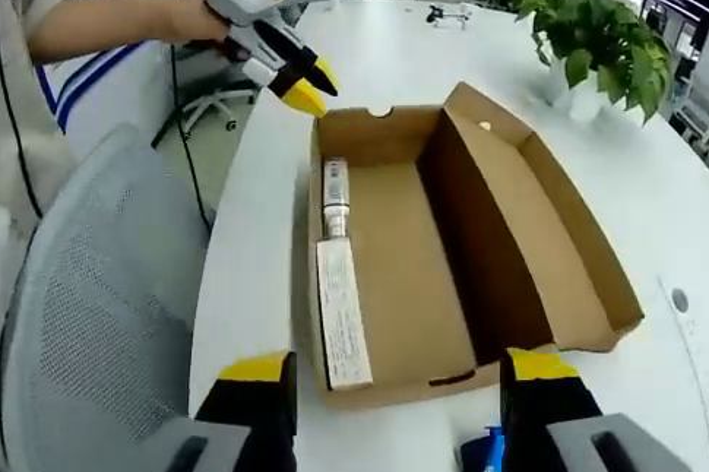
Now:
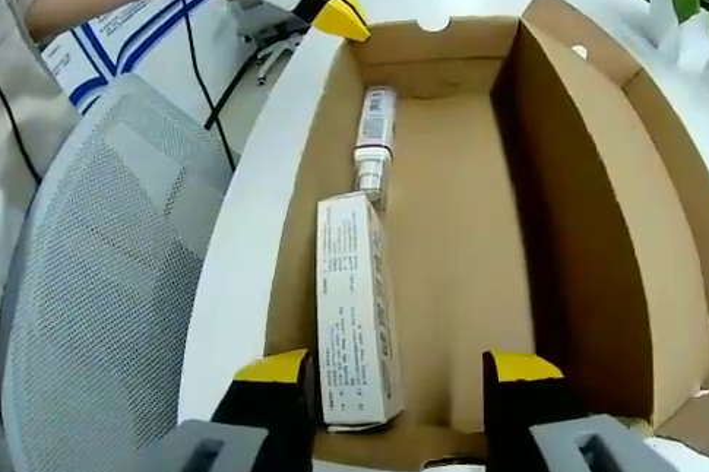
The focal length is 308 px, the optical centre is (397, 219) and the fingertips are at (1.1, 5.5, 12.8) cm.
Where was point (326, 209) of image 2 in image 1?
[323, 248]
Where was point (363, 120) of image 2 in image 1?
[326, 184]
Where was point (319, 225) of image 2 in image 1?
[319, 261]
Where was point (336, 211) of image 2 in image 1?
[329, 250]
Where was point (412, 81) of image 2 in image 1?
[358, 153]
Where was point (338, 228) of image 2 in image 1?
[335, 263]
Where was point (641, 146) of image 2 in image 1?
[530, 194]
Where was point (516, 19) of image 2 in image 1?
[440, 107]
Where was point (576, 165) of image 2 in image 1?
[484, 213]
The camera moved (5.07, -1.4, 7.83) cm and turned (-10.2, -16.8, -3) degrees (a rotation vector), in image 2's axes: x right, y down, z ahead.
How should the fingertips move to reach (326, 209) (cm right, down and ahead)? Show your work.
Same point in image 1: (323, 248)
Lens distortion: small
Corrected for the turn = (323, 248) rotated by (10.2, 16.8, 3) degrees = (415, 191)
Shift in x = 415 − 326 = 89 px
Pixels from centre = 415 − 397 = 18 px
Depth = (focal length × move right − pixels from centre × move ahead) ÷ shift = (308 × 5.07 − 18 × 7.83) ÷ 89 = (1561.56 − 140.94) ÷ 89 = 1420.62 ÷ 89 = 16.0 cm
Right of the camera = (x − centre x) × depth ÷ focal length = (326 − 397) × 16.0 ÷ 308 = -3.7 cm
Down from the camera = (y − centre y) × depth ÷ focal length = (209 − 219) × 16.0 ÷ 308 = -0.5 cm
From the fingertips = (right, down, depth) − fingertips = (-3.7, -0.5, 16.0) − (1.1, 5.5, 12.8) = (-4.8, -6.0, 3.2) cm
Is that point where the fingertips would close? no
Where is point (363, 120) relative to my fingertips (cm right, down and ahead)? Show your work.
Same point in image 1: (326, 184)
Lens distortion: small
Corrected for the turn = (326, 184) rotated by (10.2, 16.8, 3) degrees = (420, 126)
Shift in x = 420 − 363 = 57 px
Pixels from centre = 420 − 397 = 23 px
Depth = (focal length × move right − pixels from centre × move ahead) ÷ shift = (308 × 5.07 − 23 × 7.83) ÷ 57 = (1561.56 − 180.09) ÷ 57 = 1381.47 ÷ 57 = 24.2 cm
Right of the camera ≈ -2.8 cm
Down from the camera ≈ -8.1 cm
From the fingertips = (right, down, depth) − fingertips = (-2.8, -8.1, 24.2) − (1.1, 5.5, 12.8) = (-3.9, -13.6, 11.4) cm
Is that point where the fingertips would close? no
